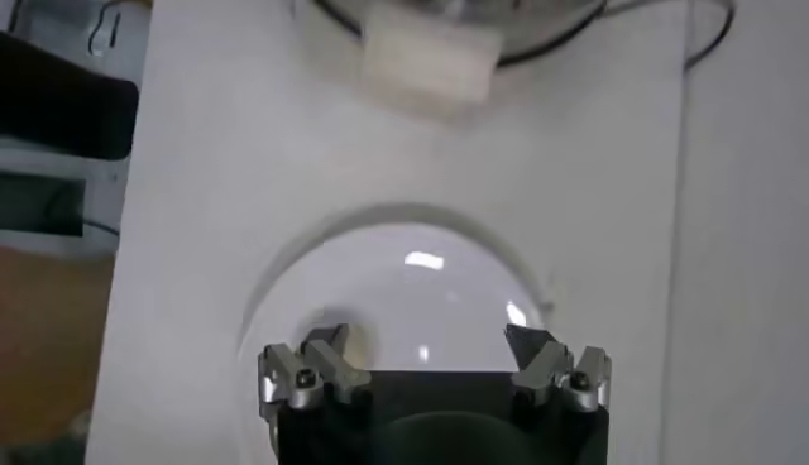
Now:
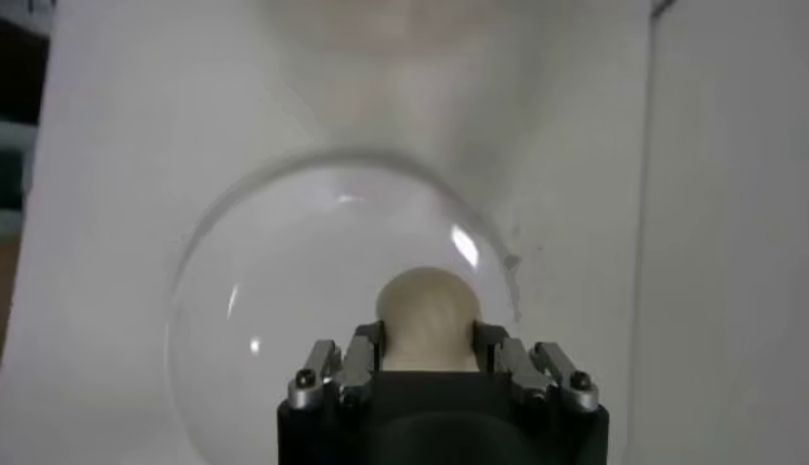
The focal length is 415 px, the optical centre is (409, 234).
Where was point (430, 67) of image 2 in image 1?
[473, 125]
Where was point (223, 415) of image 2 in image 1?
hidden
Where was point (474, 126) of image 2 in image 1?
[515, 179]
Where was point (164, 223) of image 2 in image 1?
[233, 276]
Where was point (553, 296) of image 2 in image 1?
[591, 339]
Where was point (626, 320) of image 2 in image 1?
[663, 362]
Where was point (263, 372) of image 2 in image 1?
hidden
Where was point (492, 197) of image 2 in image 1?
[532, 246]
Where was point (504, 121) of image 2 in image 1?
[543, 174]
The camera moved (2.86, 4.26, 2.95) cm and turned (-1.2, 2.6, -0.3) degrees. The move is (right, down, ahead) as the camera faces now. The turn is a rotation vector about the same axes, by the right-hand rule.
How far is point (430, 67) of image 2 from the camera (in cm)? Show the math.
Same point in image 1: (473, 125)
Lens distortion: small
Without the rotation = (473, 125) rotated by (1.2, -2.6, 0.3) degrees = (455, 117)
Parallax in y = 117 - 67 = 50 px
Pixels from centre = 117 - 234 = -117 px
Depth = (focal length * move down - pixels from centre * move ahead) / parallax = (415 * 4.26 - (-117) * 2.95) / 50 = (1767.9 - (-345.15)) / 50 = 2113.05 / 50 = 42.3 cm
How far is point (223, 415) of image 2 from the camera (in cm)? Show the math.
Same point in image 1: hidden, so can't triangulate
Depth by eye ~ 36.9 cm
